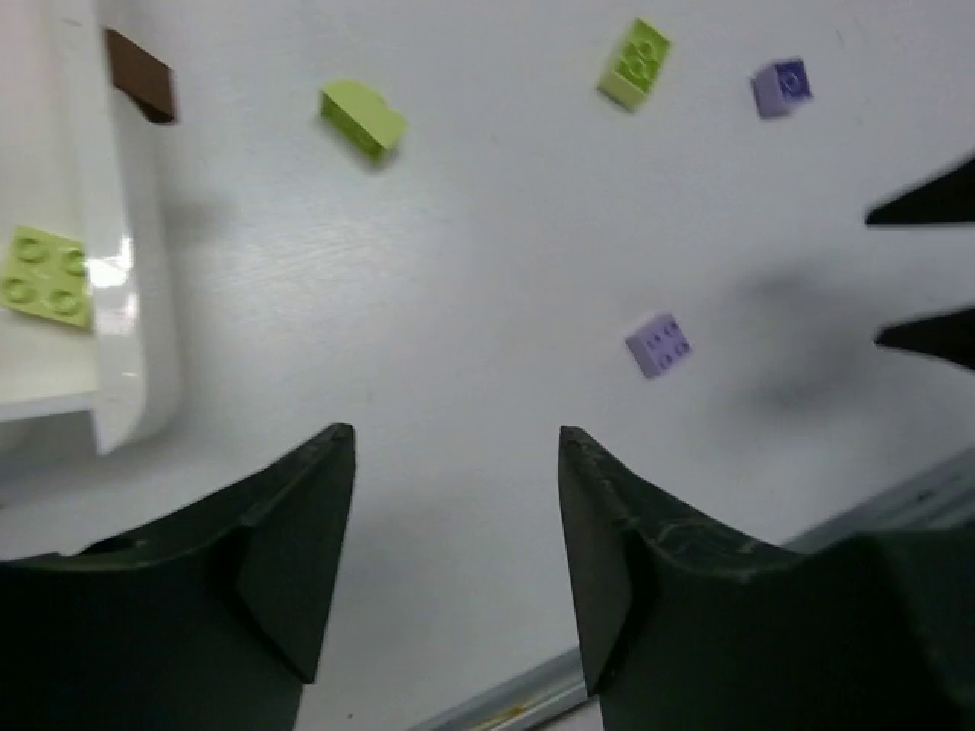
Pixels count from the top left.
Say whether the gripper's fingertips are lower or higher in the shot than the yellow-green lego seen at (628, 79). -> The gripper's fingertips are lower in the shot.
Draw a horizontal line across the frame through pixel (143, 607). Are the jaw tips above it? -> Yes.
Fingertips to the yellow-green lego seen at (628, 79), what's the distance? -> Distance is 35.5 cm.
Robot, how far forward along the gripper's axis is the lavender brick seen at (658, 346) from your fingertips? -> 18.9 cm.
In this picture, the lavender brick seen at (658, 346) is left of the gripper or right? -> Hmm, right.
